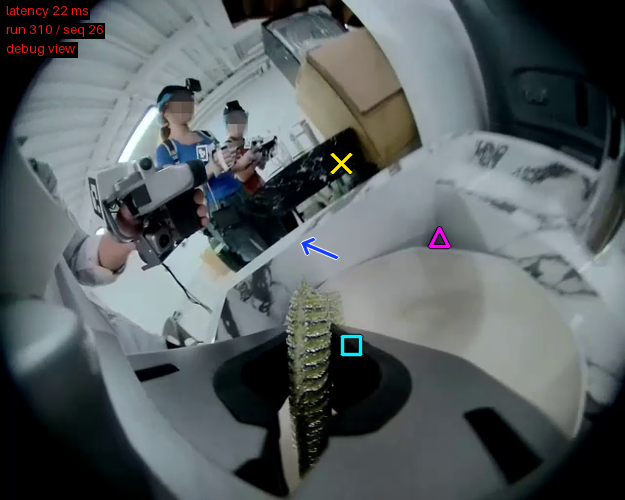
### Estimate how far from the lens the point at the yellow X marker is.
Roughly 54 cm from the viewpoint.

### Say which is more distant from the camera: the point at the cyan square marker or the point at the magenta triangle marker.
The point at the magenta triangle marker is further away.

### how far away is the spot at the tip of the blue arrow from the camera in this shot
Estimated at 17 cm.

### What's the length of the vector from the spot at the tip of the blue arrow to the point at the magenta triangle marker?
Estimated: 23 cm.

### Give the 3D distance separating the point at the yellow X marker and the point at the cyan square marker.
63 cm

